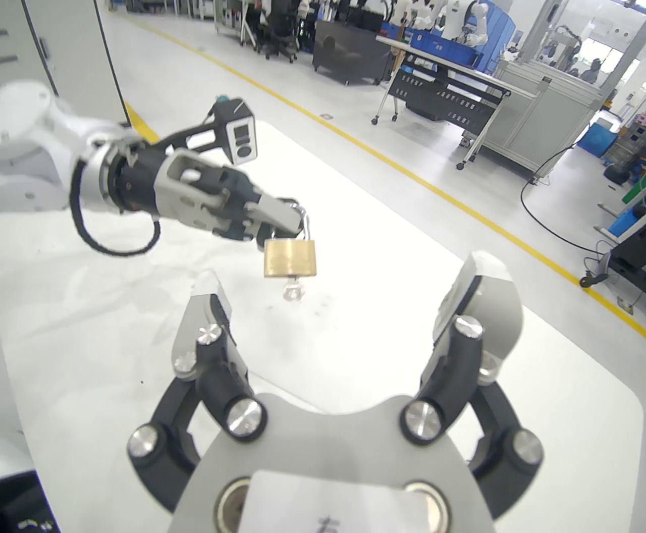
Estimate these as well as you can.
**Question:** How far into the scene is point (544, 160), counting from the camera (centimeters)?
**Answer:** approx. 239.0 centimeters

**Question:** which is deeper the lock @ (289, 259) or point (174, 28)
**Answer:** point (174, 28)

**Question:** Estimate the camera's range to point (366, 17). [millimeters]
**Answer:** approx. 3400 millimeters

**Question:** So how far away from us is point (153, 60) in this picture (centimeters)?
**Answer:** approx. 301.3 centimeters

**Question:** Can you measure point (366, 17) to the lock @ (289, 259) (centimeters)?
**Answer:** approx. 481.3 centimeters

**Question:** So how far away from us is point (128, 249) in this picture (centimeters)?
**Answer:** approx. 34.0 centimeters

